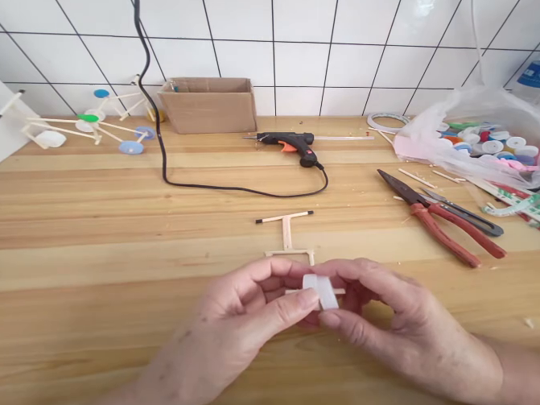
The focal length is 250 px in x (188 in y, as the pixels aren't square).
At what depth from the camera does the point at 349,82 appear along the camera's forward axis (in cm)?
43.8

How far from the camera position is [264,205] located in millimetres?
346

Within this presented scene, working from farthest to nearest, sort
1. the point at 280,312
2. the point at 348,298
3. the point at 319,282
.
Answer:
the point at 348,298
the point at 319,282
the point at 280,312

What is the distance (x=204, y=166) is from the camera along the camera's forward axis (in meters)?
0.415

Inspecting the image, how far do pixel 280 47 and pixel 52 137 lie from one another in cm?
42.4

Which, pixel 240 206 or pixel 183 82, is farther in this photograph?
pixel 183 82

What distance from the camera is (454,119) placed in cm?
45.1

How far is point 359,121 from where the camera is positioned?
493mm

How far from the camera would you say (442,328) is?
165 millimetres

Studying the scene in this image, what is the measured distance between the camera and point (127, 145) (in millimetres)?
418

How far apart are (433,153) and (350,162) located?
0.427 feet

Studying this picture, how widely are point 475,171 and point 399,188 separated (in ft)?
0.443

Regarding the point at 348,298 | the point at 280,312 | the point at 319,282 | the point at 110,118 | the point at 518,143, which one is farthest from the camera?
the point at 110,118

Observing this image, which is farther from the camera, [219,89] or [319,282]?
[219,89]

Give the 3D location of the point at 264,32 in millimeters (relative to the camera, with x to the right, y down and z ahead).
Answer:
(-12, -365, 359)

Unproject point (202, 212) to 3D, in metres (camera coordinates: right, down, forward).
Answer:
(-0.083, 0.014, 0.344)

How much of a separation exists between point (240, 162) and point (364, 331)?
327 millimetres

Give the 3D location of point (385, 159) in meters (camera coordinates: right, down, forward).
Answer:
(0.199, -0.098, 0.402)

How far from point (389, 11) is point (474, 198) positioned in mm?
410

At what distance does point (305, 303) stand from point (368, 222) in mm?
171

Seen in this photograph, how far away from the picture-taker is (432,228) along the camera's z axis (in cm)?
29.2

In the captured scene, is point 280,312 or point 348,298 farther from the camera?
point 348,298

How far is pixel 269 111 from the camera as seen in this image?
51.5 centimetres
